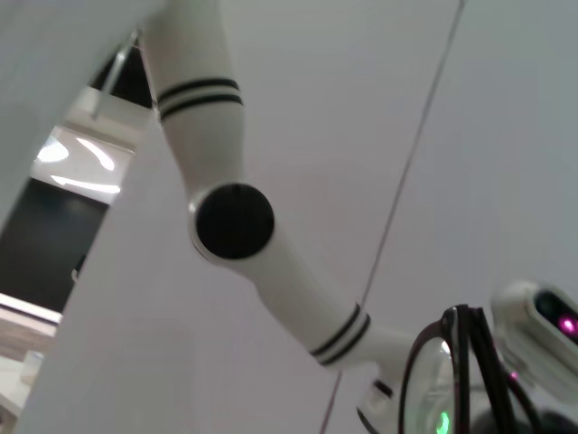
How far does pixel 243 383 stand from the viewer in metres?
0.657

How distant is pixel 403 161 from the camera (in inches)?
27.96

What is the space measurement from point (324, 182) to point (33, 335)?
2.564 m

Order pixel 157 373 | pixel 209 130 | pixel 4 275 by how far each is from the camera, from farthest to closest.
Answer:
pixel 4 275, pixel 157 373, pixel 209 130

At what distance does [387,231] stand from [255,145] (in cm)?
20.1

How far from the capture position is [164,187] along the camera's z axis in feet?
2.217

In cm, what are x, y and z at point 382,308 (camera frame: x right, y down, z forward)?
(10.9, 11.3, 68.6)

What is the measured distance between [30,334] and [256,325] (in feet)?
8.242

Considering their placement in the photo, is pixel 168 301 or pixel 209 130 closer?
pixel 209 130

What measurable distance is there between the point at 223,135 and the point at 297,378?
1.165 ft

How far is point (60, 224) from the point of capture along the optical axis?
2.902 meters

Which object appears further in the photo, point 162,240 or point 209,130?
point 162,240

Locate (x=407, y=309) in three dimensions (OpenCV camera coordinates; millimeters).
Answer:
(142, 115, 691)

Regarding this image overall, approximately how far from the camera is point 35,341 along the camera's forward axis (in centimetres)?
277.7

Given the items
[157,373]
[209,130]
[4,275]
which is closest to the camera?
[209,130]

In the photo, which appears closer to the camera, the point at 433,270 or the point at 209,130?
the point at 209,130

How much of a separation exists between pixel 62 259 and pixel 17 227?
294 mm

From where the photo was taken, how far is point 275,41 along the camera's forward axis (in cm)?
71.6

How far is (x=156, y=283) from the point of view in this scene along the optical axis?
662 mm

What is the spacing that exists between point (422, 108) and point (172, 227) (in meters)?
0.359

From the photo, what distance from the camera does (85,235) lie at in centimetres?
288.4

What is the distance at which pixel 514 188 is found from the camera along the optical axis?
2.363ft

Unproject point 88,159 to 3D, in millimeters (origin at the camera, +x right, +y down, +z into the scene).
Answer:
(-1095, -311, 2912)
